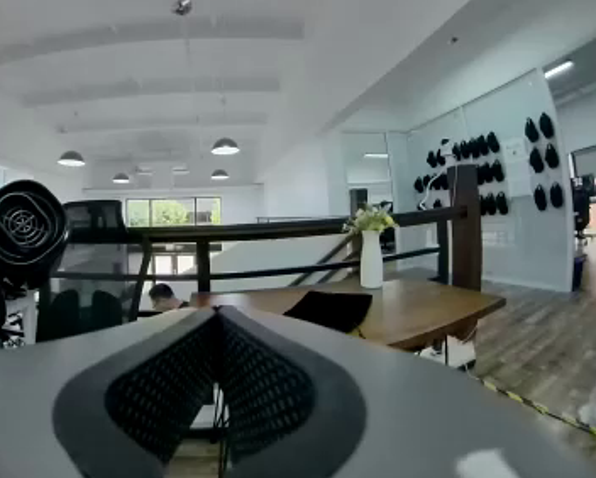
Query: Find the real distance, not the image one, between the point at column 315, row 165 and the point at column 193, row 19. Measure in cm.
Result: 297.5 centimeters.
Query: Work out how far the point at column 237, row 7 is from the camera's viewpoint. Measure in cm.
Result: 252.3 centimeters.
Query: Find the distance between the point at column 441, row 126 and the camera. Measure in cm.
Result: 382.9 centimeters.
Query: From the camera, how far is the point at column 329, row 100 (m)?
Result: 3.094 meters.
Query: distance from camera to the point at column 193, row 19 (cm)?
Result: 251.8 centimeters.
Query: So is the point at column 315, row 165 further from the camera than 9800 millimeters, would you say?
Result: No.
